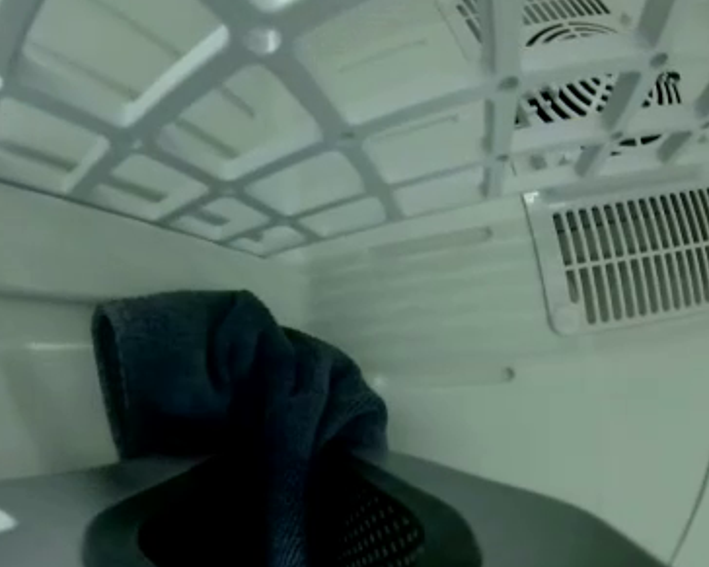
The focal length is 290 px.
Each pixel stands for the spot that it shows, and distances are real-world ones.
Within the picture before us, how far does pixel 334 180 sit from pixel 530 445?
15.2cm

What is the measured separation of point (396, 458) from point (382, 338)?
6.1 cm

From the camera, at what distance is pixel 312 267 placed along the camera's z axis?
15.4cm

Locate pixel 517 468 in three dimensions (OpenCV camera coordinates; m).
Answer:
(0.073, 0.077, 0.110)

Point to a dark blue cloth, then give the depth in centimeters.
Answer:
(248, 388), 9.3 centimeters

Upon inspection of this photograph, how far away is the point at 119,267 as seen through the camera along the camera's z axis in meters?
0.07

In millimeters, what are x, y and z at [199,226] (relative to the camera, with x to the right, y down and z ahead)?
(-57, -22, 98)

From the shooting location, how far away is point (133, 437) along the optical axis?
0.221ft

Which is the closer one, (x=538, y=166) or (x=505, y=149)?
(x=505, y=149)

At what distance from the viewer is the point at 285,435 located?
0.09 metres

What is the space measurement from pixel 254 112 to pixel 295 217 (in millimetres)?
98

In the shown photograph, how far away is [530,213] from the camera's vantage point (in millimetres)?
124

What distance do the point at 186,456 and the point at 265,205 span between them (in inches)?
3.25

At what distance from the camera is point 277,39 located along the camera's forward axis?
0.04 metres

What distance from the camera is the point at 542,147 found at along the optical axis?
0.07m

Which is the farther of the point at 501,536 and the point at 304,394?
the point at 304,394

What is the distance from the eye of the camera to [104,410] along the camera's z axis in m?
0.07

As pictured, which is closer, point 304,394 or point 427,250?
point 304,394
